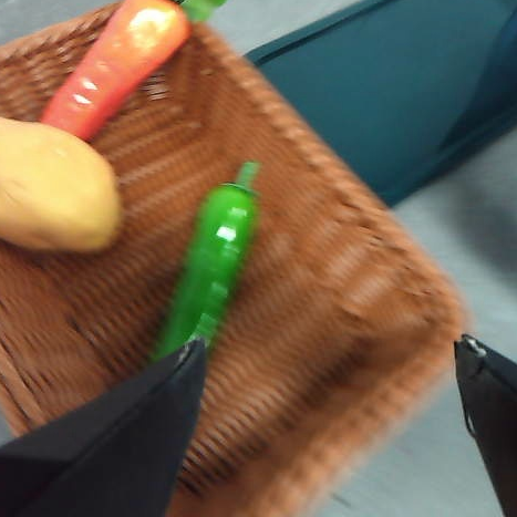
Trimming the picture strip by strip from its top, does the round yellow fruit seen at (38,195) survive longer than the carrot?
A. no B. yes
B

Seen by the camera, which item is not farther right, the round yellow fruit seen at (38,195) or the glossy green pepper seen at (208,269)?
A. the round yellow fruit B. the glossy green pepper
A

Does moving the round yellow fruit seen at (38,195) leftward, as the camera sees it, eat into the gap between it and the glossy green pepper seen at (208,269)?
A. yes B. no
B

